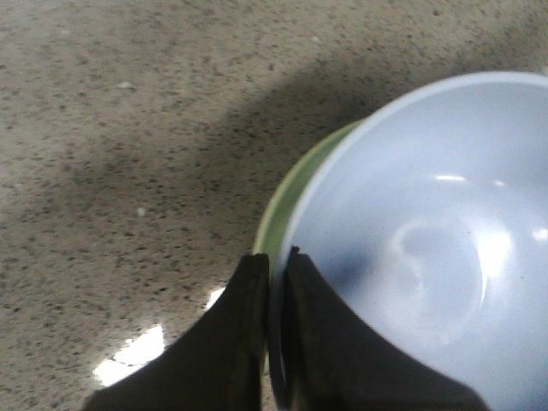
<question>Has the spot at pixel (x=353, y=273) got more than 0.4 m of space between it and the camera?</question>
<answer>No.</answer>
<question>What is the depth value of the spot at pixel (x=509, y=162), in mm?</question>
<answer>The estimated depth of the spot at pixel (x=509, y=162) from the camera is 154 mm.</answer>
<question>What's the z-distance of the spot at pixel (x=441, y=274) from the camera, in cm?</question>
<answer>In this image, the depth of the spot at pixel (x=441, y=274) is roughly 16.6 cm.</answer>
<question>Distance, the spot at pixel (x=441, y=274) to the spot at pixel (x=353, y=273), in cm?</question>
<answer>The distance separating the spot at pixel (x=441, y=274) and the spot at pixel (x=353, y=273) is roughly 3.6 cm.</answer>
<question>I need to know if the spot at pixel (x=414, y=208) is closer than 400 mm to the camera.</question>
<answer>Yes.</answer>
